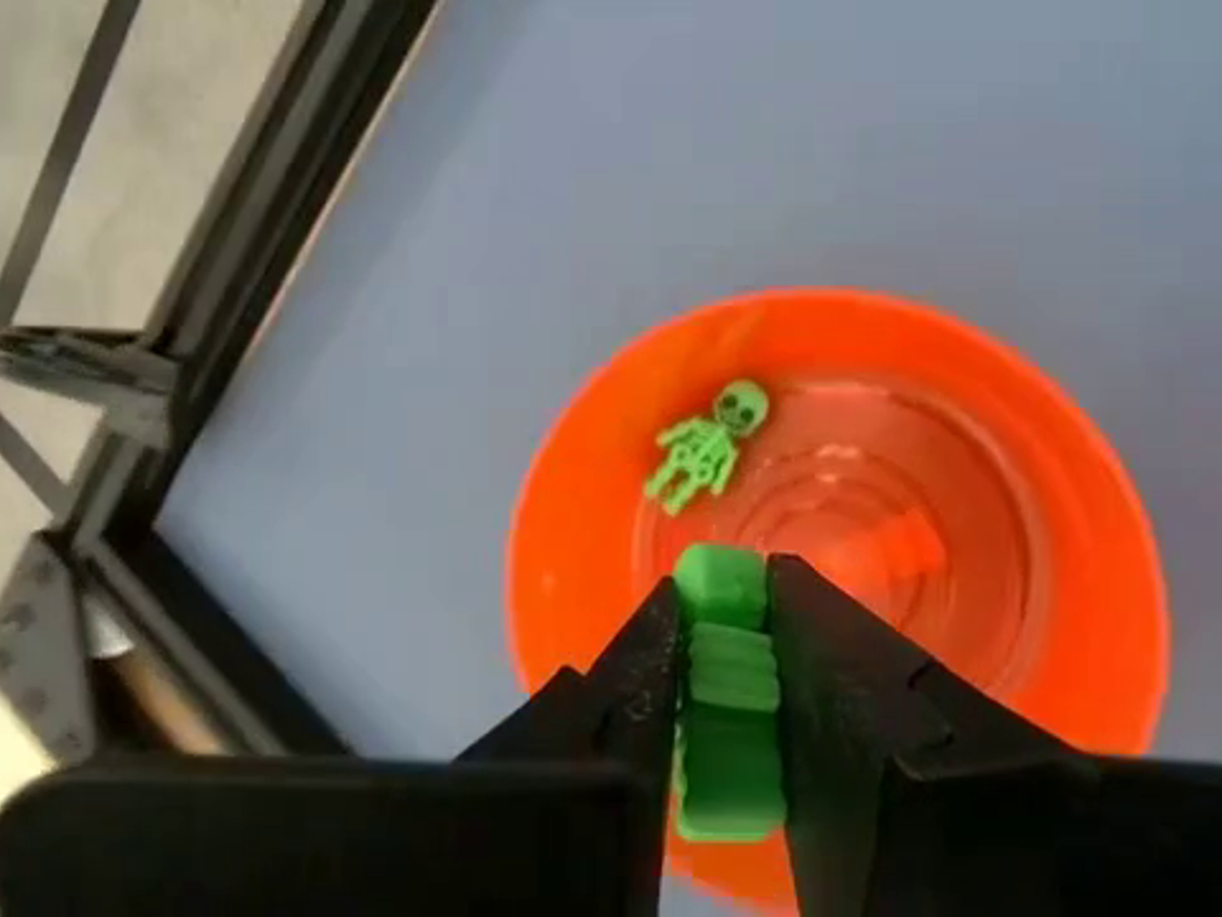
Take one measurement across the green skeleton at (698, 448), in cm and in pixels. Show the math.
True size ≈ 3.4 cm
Endpoints: (664, 508), (739, 380)
Apparent size = sqrt((739 - 664)^2 + (508 - 380)^2) = 148 px
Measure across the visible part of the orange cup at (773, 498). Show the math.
True size ≈ 10.9 cm
Endpoints: (530, 472), (1153, 540)
Apparent size = sqrt((1153 - 530)^2 + (540 - 472)^2) = 627 px
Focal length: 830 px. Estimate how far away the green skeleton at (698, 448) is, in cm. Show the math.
Depth = focal length * true size / apparent size = 830 * 3.4 / 148 = 19.1 cm
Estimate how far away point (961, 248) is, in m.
0.175
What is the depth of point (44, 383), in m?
0.246
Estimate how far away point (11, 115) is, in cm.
142.1
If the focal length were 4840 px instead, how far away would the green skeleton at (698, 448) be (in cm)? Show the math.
Depth = focal length * true size / apparent size = 4840 * 3.4 / 148 = 111.2 cm
